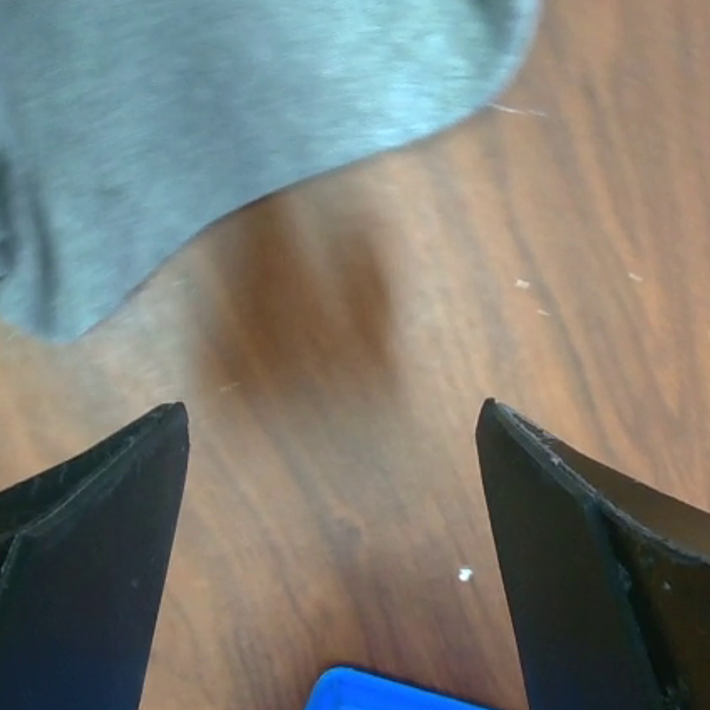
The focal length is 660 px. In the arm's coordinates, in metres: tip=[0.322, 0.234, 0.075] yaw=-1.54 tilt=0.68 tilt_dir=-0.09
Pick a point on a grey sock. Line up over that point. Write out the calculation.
Grey sock: at (158, 82)
Going straight down, the gripper lands at: (312, 353)
Gap right in the picture ≈ -0.044 m
Gap up in the picture ≈ 0.080 m
Picture right, in the arm's axes = (cos(yaw), sin(yaw)) = (cos(-1.54), sin(-1.54)) = (0.031, -1.000)
Picture up, in the arm's axes = (-sin(yaw), cos(yaw)) = (1.000, 0.031)
Move = gap right × picture right + gap up × picture up = -0.044 × (0.031, -1.000) + 0.080 × (1.000, 0.031) = (0.079, 0.046) m
Goal = tip + move = (0.322, 0.234) + (0.079, 0.046) = (0.401, 0.280) m
Distance to move = √(0.079² + 0.046²) = 0.091 m
Lined up before moving (within 0.02 m)? 0.091 ≥ 0.02, so no
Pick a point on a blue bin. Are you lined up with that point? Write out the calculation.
Blue bin: at (350, 699)
Going straight down, the gripper lands at: (312, 353)
Gap right in the picture ≈ 0.012 m
Gap up in the picture ≈ -0.119 m
Picture right, in the arm's axes = (cos(yaw), sin(yaw)) = (cos(-1.54), sin(-1.54)) = (0.031, -1.000)
Picture up, in the arm's axes = (-sin(yaw), cos(yaw)) = (1.000, 0.031)
Move = gap right × picture right + gap up × picture up = 0.012 × (0.031, -1.000) + (-0.119) × (1.000, 0.031) = (-0.119, -0.016) m
Goal = tip + move = (0.322, 0.234) + (-0.119, -0.016) = (0.203, 0.218) m
Distance to move = √((-0.119)² + (-0.016)²) = 0.120 m
Lined up (within 0.02 m)? 0.120 ≥ 0.02, so no
